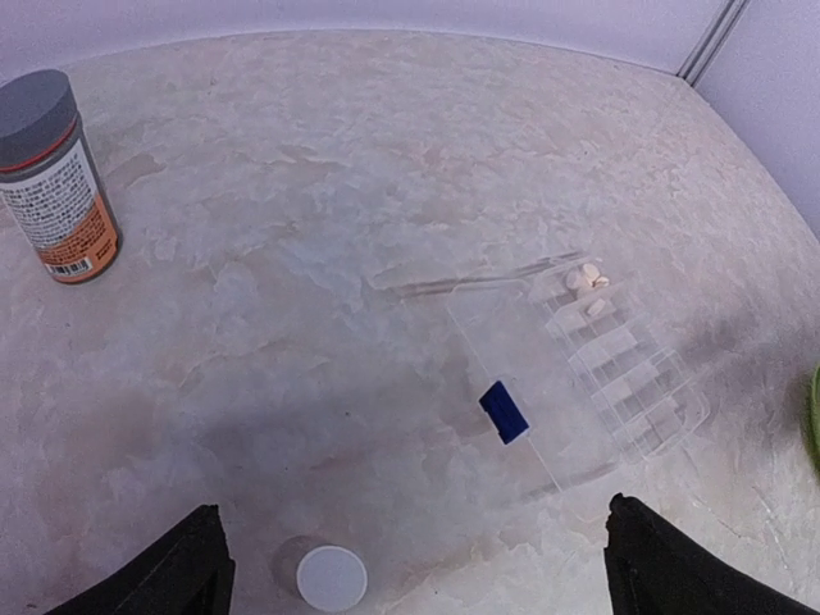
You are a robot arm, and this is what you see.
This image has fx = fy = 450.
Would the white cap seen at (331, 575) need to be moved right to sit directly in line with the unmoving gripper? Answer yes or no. yes
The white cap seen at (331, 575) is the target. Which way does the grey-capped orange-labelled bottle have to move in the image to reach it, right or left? right
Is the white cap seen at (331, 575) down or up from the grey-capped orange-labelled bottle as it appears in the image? down
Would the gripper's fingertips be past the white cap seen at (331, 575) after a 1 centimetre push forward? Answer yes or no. no
